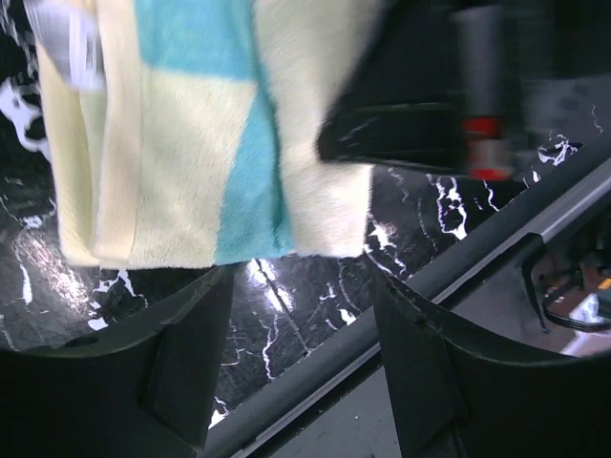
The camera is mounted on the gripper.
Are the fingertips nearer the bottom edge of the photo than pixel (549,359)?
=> No.
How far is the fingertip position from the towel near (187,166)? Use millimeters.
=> Roughly 79 mm.
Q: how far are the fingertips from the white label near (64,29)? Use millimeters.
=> I'd put it at 145 mm.
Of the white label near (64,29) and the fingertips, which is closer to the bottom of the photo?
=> The fingertips are nearer the bottom of the photo than the white label near (64,29).
